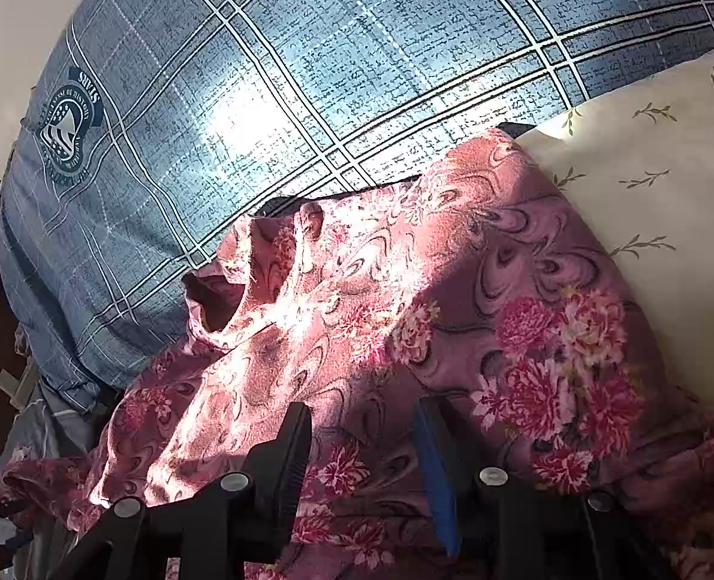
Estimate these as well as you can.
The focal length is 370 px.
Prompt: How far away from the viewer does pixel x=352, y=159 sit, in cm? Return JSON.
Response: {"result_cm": 22.4}

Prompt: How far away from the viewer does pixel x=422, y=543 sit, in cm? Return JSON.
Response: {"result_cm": 8.2}

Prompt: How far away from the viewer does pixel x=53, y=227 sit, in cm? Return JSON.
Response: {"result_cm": 34.9}

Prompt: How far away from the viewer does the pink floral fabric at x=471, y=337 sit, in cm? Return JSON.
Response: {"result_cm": 11.6}

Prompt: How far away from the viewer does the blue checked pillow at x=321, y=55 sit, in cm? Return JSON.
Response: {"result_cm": 19.5}

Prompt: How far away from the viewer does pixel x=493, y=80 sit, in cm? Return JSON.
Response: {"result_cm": 17.5}

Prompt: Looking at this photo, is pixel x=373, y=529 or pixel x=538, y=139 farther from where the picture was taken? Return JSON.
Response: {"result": "pixel x=538, y=139"}

